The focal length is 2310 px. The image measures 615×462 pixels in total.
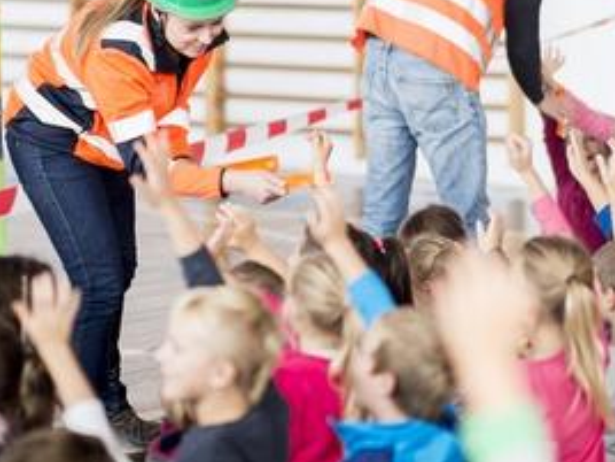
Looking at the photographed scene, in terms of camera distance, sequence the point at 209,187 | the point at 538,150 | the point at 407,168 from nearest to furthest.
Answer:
the point at 209,187
the point at 407,168
the point at 538,150

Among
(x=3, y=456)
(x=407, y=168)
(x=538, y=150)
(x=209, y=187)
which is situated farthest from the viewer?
(x=538, y=150)

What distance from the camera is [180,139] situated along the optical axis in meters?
6.38

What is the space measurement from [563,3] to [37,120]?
6.24 metres

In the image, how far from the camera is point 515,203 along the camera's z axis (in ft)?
35.5

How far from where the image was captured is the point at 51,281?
4245mm

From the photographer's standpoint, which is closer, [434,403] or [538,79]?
[434,403]

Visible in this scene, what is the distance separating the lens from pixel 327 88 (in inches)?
520

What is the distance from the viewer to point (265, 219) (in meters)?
11.2

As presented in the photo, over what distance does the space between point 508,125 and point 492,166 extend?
0.79 ft

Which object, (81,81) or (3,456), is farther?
(81,81)

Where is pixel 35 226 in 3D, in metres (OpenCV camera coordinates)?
(-1.29, -0.02, 11.02)

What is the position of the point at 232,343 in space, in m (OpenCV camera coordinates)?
(-0.13, 0.19, 3.93)

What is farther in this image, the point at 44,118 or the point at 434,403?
the point at 44,118

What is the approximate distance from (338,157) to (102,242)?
21.9ft

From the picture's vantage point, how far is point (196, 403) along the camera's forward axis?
3.98 m

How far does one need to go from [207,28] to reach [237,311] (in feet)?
7.51

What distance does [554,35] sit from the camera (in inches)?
478

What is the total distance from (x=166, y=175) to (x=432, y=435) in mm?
1057

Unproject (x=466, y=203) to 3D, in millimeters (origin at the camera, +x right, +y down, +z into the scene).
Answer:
(508, -87, 7346)

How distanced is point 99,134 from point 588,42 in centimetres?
619

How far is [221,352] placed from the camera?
3930mm

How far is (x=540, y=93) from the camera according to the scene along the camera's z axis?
7.18 meters
